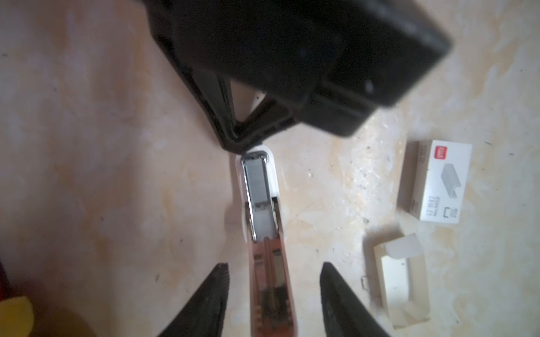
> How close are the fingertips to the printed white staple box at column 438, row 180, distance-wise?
13.0 centimetres, roughly.
